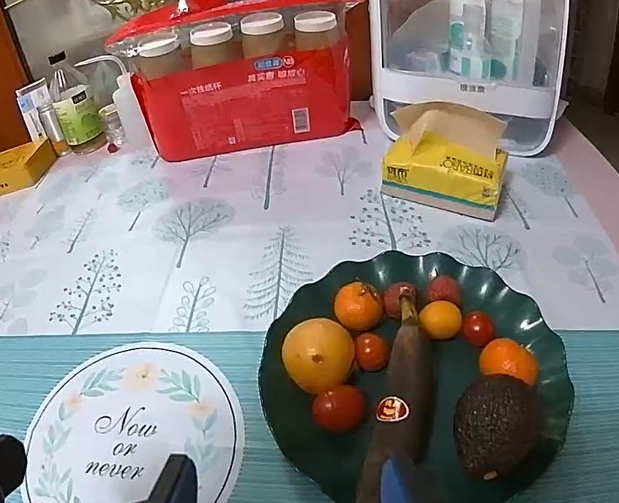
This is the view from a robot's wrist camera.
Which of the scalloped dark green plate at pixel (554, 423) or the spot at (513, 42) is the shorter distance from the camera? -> the scalloped dark green plate at pixel (554, 423)
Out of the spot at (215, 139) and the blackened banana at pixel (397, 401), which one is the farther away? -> the spot at (215, 139)
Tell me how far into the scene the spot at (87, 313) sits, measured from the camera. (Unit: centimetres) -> approximately 42.1 cm
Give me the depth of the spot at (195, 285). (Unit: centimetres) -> approximately 43.5 cm
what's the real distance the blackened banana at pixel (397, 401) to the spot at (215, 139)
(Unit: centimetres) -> approximately 46.8 cm
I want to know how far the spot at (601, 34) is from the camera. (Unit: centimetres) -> approximately 236.8 cm
